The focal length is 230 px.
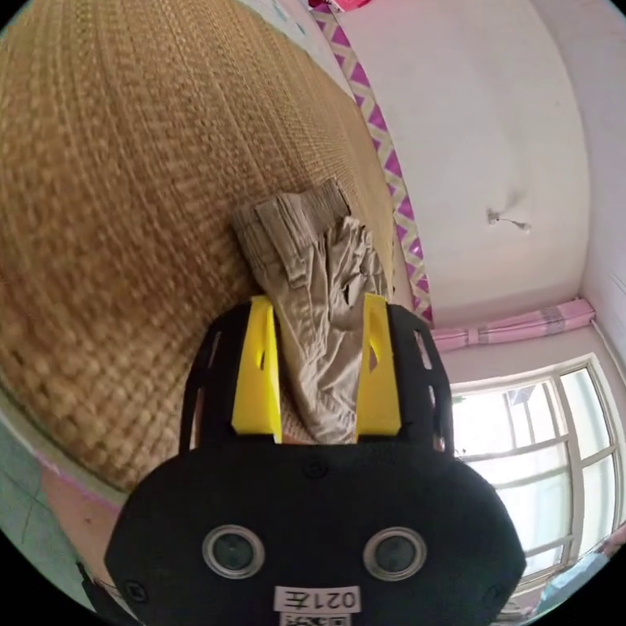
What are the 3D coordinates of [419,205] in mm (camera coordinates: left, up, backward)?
(-1341, 1342, -2475)

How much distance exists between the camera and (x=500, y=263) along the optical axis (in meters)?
2.537

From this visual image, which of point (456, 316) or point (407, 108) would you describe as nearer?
point (407, 108)

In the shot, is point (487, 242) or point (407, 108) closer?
point (407, 108)

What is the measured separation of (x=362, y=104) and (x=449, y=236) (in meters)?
1.987

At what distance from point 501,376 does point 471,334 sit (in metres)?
0.812

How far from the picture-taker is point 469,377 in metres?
2.768

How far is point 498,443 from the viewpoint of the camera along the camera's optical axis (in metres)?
2.095

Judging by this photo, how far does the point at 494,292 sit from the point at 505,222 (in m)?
1.154

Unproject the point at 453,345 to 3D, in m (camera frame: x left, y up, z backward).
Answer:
(-2.203, -0.545, -3.160)

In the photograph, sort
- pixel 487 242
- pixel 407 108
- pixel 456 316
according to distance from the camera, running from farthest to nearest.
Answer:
1. pixel 456 316
2. pixel 487 242
3. pixel 407 108

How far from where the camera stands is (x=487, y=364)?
8.960ft

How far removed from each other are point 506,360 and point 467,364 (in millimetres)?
624

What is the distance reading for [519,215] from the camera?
2.011m

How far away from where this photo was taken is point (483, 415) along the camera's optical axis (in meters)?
2.467

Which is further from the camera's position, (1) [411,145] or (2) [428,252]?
(2) [428,252]

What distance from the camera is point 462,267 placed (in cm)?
282.1

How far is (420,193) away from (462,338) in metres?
2.239

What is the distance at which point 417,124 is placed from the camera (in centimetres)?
181.5

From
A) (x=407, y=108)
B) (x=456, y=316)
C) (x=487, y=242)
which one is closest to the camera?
(x=407, y=108)

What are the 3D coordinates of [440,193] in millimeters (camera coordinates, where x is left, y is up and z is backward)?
(-1563, 1437, -2281)

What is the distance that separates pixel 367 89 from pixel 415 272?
8.216 ft

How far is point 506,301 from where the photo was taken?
2.854 metres
